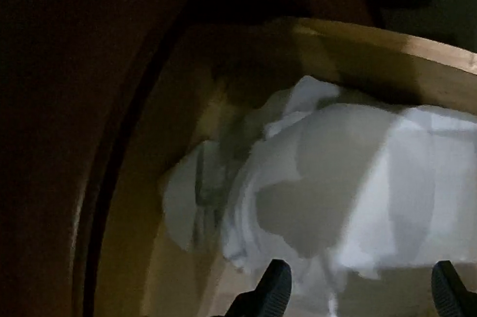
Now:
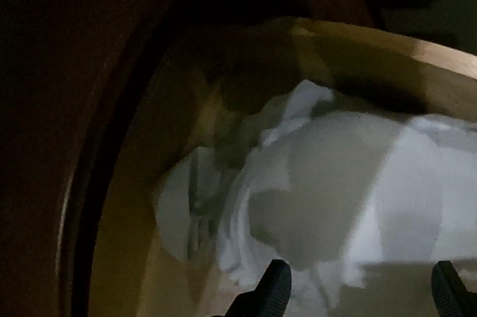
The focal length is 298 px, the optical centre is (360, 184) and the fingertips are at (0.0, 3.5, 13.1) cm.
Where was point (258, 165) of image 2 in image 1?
[263, 155]
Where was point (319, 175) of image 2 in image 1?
[320, 163]
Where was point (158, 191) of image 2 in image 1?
[164, 185]
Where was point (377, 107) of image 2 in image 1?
[375, 100]
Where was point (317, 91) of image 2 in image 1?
[320, 86]
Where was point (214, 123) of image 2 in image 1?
[218, 119]
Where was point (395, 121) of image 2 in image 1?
[390, 112]
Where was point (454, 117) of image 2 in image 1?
[446, 107]
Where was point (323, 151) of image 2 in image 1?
[323, 142]
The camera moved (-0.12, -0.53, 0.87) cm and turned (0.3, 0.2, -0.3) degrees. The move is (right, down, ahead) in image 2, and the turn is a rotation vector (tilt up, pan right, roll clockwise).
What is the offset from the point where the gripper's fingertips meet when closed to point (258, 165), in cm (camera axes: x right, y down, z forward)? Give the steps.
In image 1: (263, 155)
Lens distortion: small
With the camera's turn undone = (263, 155) rotated by (-0.3, -0.2, 0.3) degrees = (262, 156)
Disparity in y = 156 - 165 = -9 px, too small to triangulate
Depth: about 15.4 cm
Right of the camera: about -5.5 cm
Down from the camera: about -1.0 cm
From the fingertips = (right, down, depth) - fingertips = (-5.5, -1.0, 15.4) - (0.0, 3.5, 13.1) = (-5.5, -4.5, 2.3) cm
Is that point where the fingertips would close? no
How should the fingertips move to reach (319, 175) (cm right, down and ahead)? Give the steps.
In image 1: (320, 163)
Lens distortion: small
With the camera's turn undone = (320, 163) rotated by (-0.3, -0.2, 0.3) degrees = (319, 164)
Disparity in y = 164 - 175 = -11 px
Pixels from centre = 164 - 184 = -20 px
Depth = (focal length * move down - pixels from centre * move ahead) / disparity = (298 * (-0.53) - (-20) * 0.87) / (-11) = (-157.94 - (-17.4)) / (-11) = -140.54 / (-11) = 12.8 cm
Right of the camera = (x - centre x) * depth / focal length = (319 - 360) * 12.8 / 298 = -1.8 cm
Down from the camera = (y - centre y) * depth / focal length = (175 - 184) * 12.8 / 298 = -0.4 cm
From the fingertips = (right, down, depth) - fingertips = (-1.8, -0.4, 12.8) - (0.0, 3.5, 13.1) = (-1.8, -3.9, -0.3) cm
Is that point where the fingertips would close? no
